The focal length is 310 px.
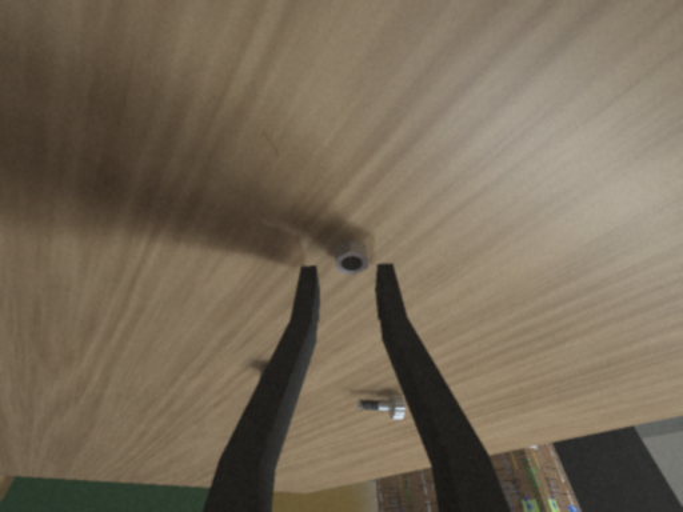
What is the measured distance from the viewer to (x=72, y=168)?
9.8 cm

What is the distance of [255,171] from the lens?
3.95 inches

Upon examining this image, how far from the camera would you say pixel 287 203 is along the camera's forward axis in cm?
11.0

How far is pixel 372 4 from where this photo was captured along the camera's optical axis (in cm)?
7.0

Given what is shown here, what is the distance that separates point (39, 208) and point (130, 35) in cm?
7.7

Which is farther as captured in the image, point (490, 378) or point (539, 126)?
point (490, 378)

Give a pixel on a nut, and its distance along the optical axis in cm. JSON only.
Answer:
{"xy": [351, 263], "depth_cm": 13.1}

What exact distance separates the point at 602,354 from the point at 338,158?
23.0cm

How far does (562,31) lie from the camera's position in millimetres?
74

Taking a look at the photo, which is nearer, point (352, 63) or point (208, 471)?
point (352, 63)

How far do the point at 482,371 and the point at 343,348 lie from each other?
10.9cm

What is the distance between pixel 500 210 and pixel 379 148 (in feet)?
0.18

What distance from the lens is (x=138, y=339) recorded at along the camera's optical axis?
0.18 metres

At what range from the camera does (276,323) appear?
17.0cm

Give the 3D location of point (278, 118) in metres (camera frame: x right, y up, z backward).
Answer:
(-0.018, 0.040, -0.088)

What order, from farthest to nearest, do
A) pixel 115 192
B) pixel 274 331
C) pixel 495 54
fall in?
1. pixel 274 331
2. pixel 115 192
3. pixel 495 54

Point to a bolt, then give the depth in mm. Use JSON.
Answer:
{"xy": [391, 406], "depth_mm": 244}

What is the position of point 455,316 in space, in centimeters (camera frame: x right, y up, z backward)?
(6.3, -3.3, -16.8)

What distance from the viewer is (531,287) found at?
0.492 feet
